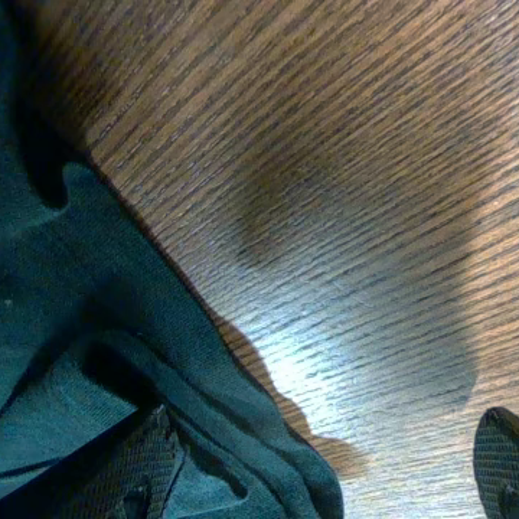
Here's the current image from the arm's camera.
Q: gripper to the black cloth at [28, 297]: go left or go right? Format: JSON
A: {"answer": "left"}
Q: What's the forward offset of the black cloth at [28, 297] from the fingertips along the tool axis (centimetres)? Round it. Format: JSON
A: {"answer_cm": 3}
